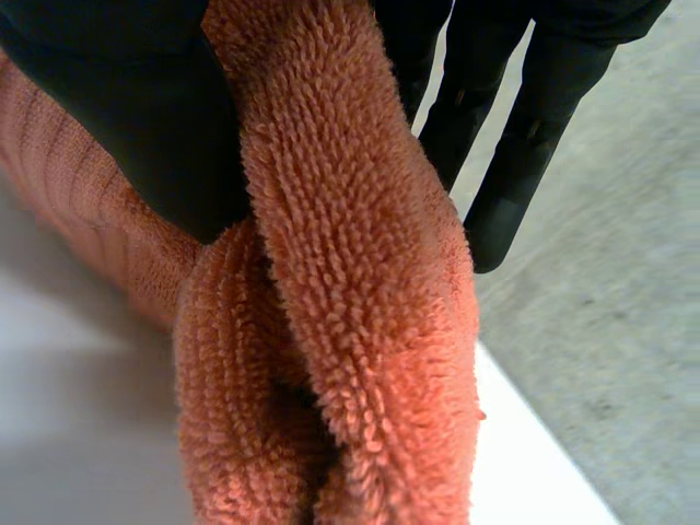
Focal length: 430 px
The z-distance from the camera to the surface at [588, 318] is 0.565 metres.
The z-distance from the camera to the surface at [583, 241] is 0.588 metres.
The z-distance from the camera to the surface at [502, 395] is 0.447 metres.
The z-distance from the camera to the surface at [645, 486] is 0.495 metres.
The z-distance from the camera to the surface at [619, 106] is 0.593 metres.
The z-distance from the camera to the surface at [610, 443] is 0.524 metres.
